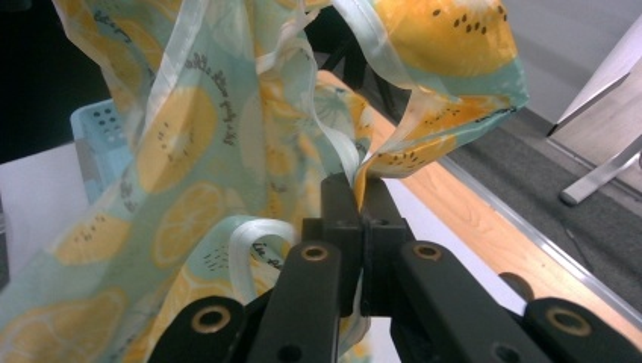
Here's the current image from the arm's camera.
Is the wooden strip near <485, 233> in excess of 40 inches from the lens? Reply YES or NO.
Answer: NO.
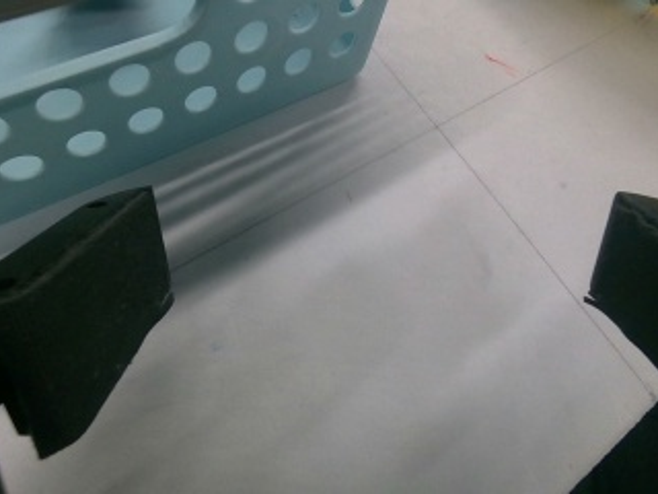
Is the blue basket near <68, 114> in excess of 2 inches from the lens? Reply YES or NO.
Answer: YES.
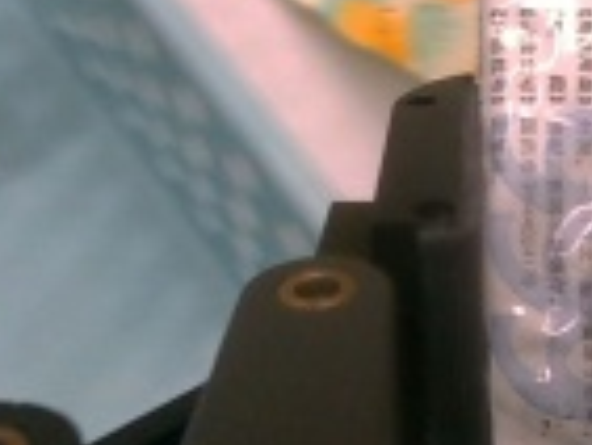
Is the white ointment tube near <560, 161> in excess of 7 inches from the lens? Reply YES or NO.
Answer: NO.
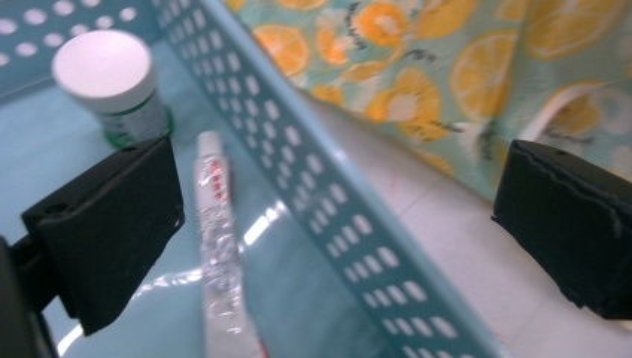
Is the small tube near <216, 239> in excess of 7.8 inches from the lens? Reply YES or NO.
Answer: NO.
